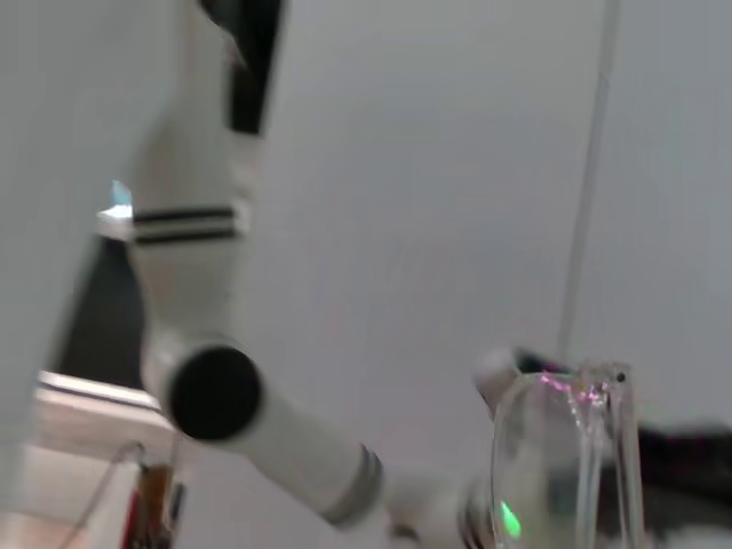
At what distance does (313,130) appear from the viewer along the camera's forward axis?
783 mm

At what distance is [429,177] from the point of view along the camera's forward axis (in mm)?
776

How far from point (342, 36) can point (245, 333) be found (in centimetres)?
35.6

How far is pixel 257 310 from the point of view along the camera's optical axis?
75.8 cm

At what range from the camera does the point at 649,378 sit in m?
0.75

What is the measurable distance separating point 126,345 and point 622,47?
351.0 cm

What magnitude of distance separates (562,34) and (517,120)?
0.11m

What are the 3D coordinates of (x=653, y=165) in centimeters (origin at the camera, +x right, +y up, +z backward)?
(31.1, 12.4, -77.7)

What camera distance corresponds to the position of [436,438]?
73.6 centimetres

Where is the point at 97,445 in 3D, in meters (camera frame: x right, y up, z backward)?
(-1.370, -0.840, -3.473)

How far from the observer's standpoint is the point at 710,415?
739 mm

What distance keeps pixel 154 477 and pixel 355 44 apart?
139.6 centimetres

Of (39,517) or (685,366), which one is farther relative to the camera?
(39,517)

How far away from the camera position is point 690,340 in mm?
751

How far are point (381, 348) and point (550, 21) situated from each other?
1.380 ft

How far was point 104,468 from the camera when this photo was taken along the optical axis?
3.15 metres

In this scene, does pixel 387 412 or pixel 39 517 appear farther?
pixel 39 517

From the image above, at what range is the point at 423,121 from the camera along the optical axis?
785 millimetres

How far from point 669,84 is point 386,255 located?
375 mm

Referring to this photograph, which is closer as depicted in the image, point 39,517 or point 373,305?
point 373,305

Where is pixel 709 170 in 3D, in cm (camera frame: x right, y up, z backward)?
(37.3, 11.7, -77.6)
